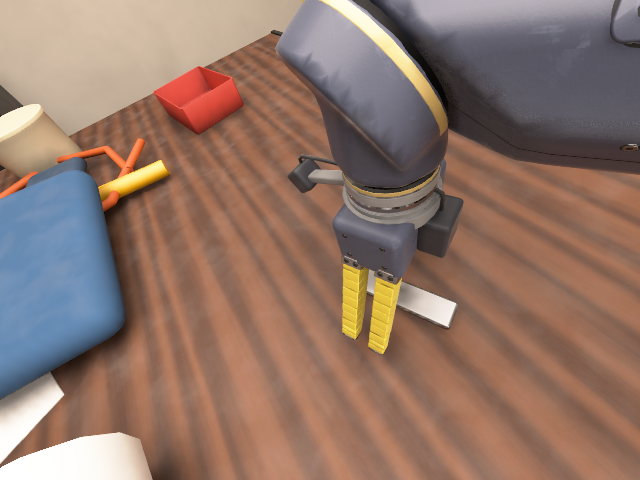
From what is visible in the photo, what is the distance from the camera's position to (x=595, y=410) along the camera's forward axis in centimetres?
23.9

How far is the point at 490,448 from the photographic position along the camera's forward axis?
0.240m

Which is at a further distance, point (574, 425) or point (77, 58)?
point (77, 58)

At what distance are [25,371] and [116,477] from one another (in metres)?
0.242

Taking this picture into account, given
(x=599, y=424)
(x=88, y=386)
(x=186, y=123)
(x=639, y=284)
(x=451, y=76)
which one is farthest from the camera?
(x=186, y=123)

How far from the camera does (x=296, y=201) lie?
475 mm

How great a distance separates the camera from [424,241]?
203mm

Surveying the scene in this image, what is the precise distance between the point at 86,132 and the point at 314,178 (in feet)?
3.282

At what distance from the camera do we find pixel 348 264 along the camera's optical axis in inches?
9.01

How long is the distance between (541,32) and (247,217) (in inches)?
17.49

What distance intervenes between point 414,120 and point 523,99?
0.117 feet

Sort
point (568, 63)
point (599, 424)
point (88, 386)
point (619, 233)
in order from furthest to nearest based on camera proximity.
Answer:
point (88, 386), point (619, 233), point (599, 424), point (568, 63)

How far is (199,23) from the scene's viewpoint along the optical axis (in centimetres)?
154.8

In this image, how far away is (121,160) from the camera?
63.4cm

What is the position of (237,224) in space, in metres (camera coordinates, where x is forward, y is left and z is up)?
(0.475, 0.140, 0.026)

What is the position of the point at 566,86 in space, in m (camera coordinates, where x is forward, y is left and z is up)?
(0.079, -0.070, 0.044)

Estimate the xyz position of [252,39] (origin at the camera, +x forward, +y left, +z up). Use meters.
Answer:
(1.736, 0.420, 1.248)

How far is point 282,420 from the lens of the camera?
0.944 feet

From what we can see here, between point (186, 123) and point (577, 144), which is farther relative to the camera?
point (186, 123)

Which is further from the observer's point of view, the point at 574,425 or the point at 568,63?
the point at 574,425

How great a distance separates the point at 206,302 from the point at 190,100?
0.690 meters

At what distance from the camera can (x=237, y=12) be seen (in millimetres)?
1614

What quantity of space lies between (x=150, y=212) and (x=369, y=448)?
540 mm
